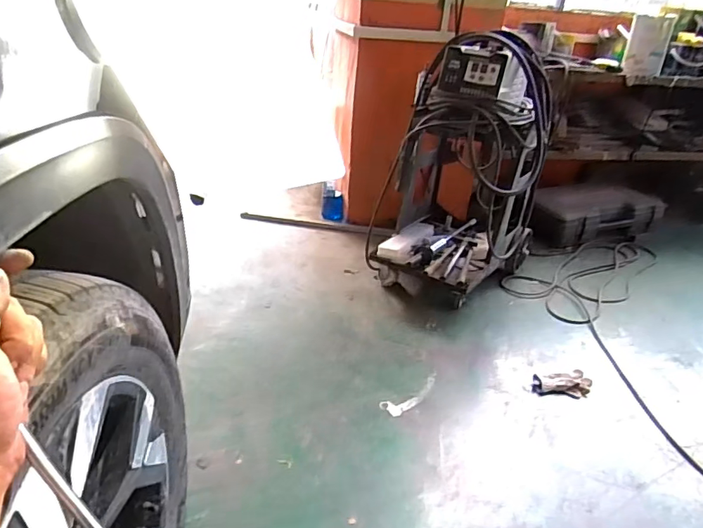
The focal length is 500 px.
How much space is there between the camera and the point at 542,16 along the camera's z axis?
8.073 ft

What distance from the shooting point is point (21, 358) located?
1.087 feet

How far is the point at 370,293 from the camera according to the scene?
183.0 centimetres

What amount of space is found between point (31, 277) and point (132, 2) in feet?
7.402

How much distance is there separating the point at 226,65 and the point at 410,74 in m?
1.185

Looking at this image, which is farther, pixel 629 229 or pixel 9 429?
pixel 629 229

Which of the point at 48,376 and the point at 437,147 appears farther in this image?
the point at 437,147

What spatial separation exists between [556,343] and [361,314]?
2.172 feet

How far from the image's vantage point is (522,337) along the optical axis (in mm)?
1695

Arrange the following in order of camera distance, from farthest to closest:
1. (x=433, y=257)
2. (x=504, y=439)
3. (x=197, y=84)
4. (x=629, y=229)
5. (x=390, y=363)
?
(x=197, y=84) > (x=629, y=229) > (x=433, y=257) > (x=390, y=363) > (x=504, y=439)

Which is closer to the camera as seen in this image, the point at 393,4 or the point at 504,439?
the point at 504,439

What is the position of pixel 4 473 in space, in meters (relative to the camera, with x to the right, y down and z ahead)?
(-0.211, 0.127, 0.311)

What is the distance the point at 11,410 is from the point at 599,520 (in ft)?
3.997

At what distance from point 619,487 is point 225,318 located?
1195 mm

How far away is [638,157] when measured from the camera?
2.528 meters

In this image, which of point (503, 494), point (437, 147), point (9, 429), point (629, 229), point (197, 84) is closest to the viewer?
point (9, 429)

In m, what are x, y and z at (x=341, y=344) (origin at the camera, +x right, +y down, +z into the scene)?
(-0.030, 0.246, 1.546)

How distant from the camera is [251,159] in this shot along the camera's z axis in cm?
274.9

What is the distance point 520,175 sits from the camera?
1.762 metres

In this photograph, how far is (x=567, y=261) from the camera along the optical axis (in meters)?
2.181

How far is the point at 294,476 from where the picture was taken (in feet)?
3.818

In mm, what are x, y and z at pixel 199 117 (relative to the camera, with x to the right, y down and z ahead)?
(-788, -764, 2641)

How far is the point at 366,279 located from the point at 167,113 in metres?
1.435
